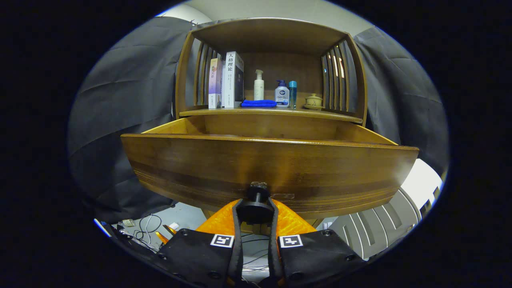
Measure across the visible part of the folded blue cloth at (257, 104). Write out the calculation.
True span ~ 13.3 cm
Edge pixels: (241, 104), (277, 104)
Apparent span = 277 - 241 = 36 px
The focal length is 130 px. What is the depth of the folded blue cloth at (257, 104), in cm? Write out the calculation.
Depth = focal length * true span / apparent span = 130 * 13.3 / 36 = 48.0 cm
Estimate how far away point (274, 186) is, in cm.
14.3
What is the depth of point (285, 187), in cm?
14.3
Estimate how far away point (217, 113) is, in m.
0.314
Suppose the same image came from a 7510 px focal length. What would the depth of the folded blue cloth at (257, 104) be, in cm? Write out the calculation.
Depth = focal length * true span / apparent span = 7510 * 13.3 / 36 = 2774.5 cm
